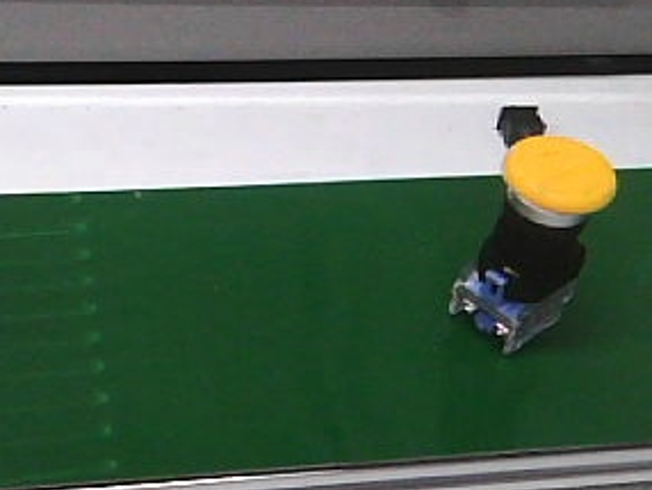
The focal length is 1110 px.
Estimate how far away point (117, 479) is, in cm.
36.1
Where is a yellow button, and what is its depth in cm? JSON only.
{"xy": [557, 172], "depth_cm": 36.1}
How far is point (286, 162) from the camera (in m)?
0.593
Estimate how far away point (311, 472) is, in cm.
36.9
